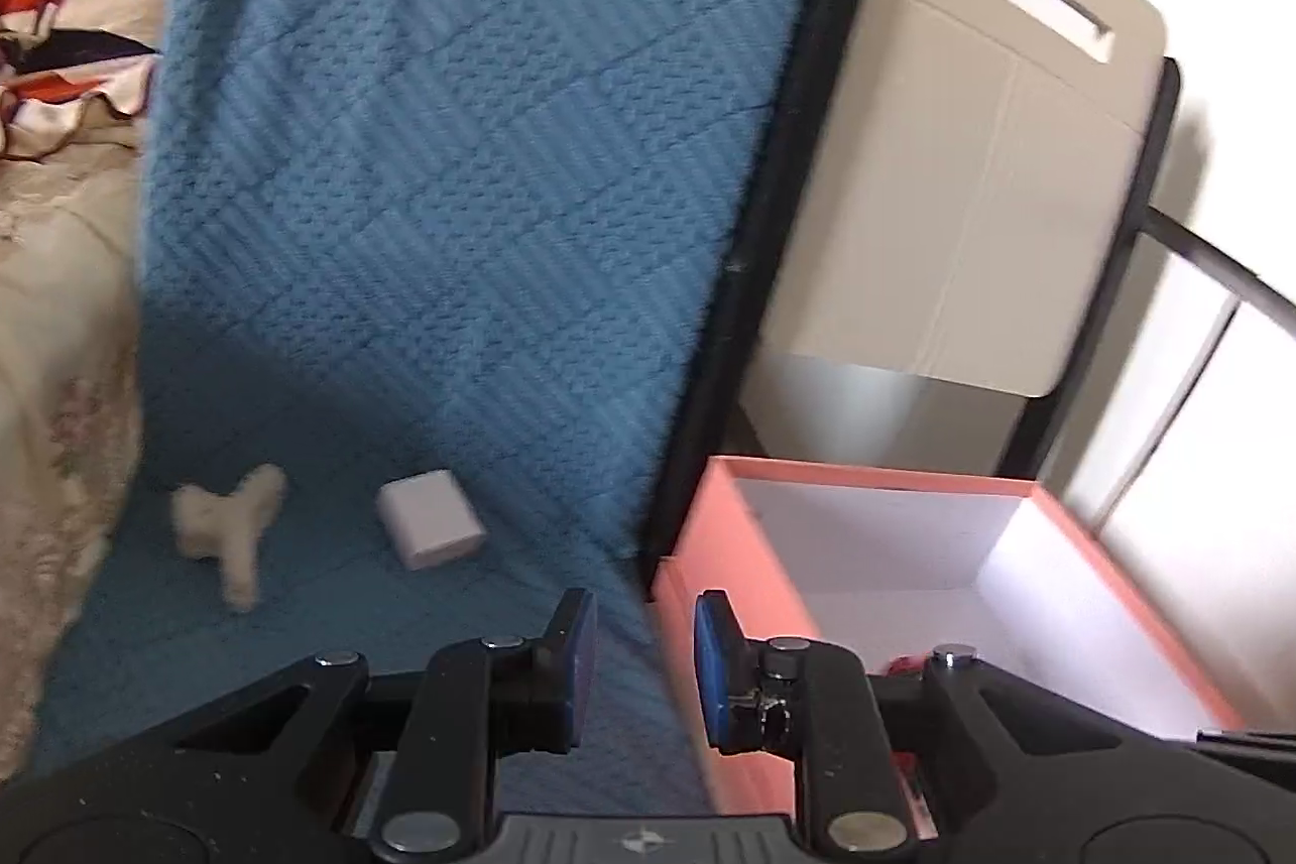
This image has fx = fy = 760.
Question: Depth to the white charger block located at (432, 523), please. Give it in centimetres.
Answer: 46.3 centimetres

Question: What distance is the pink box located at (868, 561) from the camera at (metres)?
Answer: 0.553 metres

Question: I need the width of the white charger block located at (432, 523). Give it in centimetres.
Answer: 5.5 centimetres

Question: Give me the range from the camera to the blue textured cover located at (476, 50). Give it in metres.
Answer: 0.366 metres

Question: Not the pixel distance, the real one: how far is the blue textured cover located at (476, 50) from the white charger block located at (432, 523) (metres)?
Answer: 0.284 metres

